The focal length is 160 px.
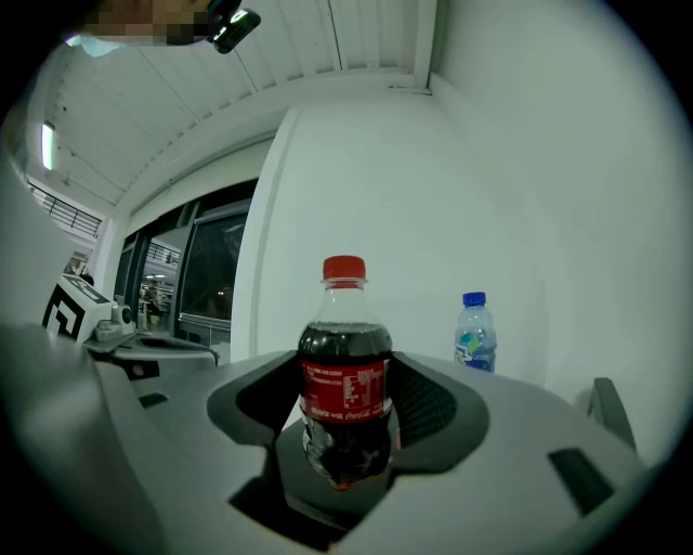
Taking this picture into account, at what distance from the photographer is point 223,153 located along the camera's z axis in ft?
3.571

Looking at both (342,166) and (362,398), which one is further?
(342,166)

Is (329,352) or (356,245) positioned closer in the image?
(329,352)

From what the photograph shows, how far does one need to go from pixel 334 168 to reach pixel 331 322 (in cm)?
70.5

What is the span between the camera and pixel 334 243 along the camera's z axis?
0.532 m

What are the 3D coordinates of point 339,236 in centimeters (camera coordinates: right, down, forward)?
(-2.3, -12.7, 53.4)

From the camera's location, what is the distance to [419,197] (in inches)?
20.44

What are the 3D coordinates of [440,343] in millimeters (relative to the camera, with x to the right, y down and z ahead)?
(268, 194, 411)

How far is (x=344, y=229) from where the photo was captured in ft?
1.763

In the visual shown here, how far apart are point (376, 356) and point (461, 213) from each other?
2.025 feet

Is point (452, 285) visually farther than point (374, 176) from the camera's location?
No

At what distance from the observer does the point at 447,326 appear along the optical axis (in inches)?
16.42

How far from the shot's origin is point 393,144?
1.958ft

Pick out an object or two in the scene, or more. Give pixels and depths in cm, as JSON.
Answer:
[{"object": "cola bottle", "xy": [347, 401], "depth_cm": 7.2}, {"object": "red cap", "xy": [344, 269], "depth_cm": 9.7}]

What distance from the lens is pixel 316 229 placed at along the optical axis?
0.556m

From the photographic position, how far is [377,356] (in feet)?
0.259

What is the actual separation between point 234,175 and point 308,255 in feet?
3.660

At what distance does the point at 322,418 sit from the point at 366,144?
0.868 m
